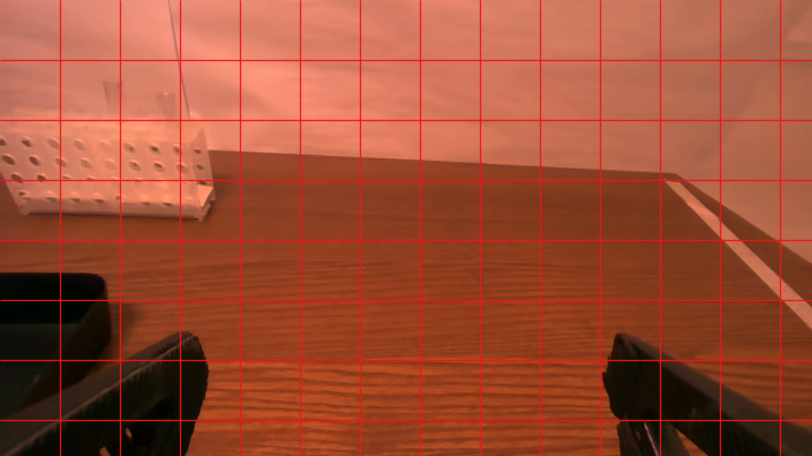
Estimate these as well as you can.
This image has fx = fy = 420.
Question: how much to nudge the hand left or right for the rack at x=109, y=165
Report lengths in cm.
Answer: Left: 31.0cm.

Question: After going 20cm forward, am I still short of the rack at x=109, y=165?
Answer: Yes.

